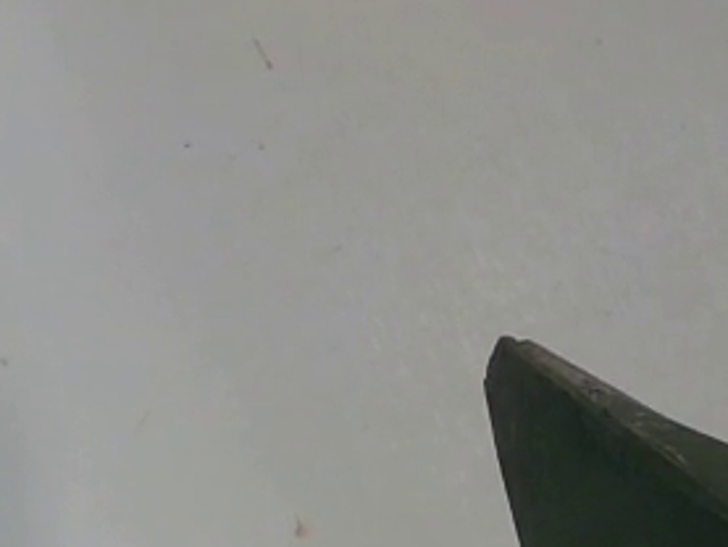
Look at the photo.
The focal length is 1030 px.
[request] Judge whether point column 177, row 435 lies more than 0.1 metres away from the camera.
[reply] Yes
